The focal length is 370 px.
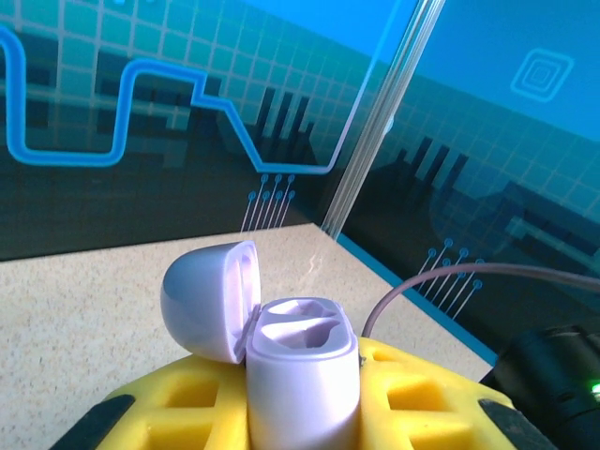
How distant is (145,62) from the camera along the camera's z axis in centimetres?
47.3

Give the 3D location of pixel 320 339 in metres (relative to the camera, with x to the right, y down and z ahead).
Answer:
(0.004, 0.022, 0.071)

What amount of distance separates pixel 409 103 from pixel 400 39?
0.434ft

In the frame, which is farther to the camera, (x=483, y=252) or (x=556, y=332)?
(x=483, y=252)

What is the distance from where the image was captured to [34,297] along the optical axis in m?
0.450

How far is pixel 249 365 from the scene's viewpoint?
60mm

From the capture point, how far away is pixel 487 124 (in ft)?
2.263

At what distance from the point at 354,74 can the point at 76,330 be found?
2.126 feet

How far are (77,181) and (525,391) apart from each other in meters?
0.541

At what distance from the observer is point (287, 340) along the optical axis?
6.9 cm

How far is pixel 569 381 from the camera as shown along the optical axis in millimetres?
161

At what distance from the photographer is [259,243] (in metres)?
0.752

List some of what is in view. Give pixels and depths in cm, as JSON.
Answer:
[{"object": "purple charging case", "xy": [305, 375], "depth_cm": 5.6}]

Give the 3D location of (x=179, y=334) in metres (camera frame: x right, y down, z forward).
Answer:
(-0.022, 0.020, 0.067)

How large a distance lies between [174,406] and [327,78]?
0.706m

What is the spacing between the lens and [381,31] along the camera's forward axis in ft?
2.360

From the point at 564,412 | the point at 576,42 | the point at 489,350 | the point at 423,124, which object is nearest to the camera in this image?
the point at 564,412

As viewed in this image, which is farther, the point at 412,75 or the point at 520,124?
the point at 412,75
